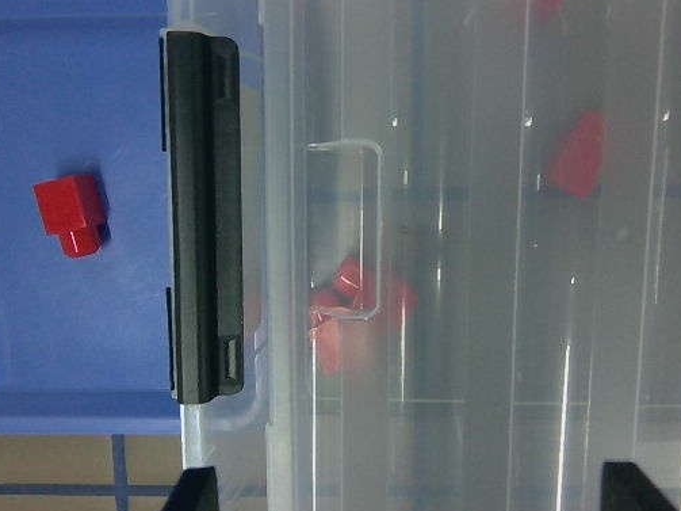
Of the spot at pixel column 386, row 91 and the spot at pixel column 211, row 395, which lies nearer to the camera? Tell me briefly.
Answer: Going with the spot at pixel column 211, row 395.
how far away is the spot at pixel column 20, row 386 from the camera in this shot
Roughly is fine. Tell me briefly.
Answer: Depth: 0.50 meters.
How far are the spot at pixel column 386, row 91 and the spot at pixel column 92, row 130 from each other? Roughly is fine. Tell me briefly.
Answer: About 0.22 meters apart.
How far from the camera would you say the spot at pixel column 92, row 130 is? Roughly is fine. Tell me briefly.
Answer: Looks like 0.46 meters.
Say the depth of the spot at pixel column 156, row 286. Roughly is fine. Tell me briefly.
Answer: The camera is 0.48 meters from the spot at pixel column 156, row 286.
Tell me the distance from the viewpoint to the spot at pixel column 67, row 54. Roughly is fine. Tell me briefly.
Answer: Estimated at 0.46 meters.
